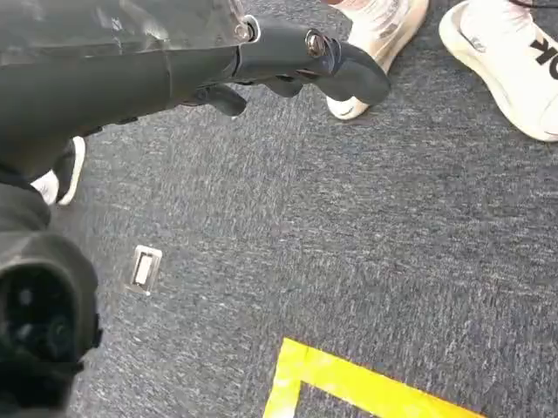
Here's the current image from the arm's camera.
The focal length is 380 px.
By my estimate, the small floor socket seen at column 146, row 267 is 101 cm from the camera.
The yellow floor marking seen at column 342, row 387 is at a depth of 62 cm.
Point column 287, row 139 is at a depth of 84 cm.
By my estimate, point column 291, row 111 is 85 cm from the camera.
The depth of point column 126, row 288 is 104 cm.
As the crow flies, the small floor socket seen at column 146, row 267 to the yellow floor marking seen at column 342, row 387 is 62 cm.
Of the two, point column 460, row 366 and point column 389, row 234, the one nearest the camera is point column 460, row 366.
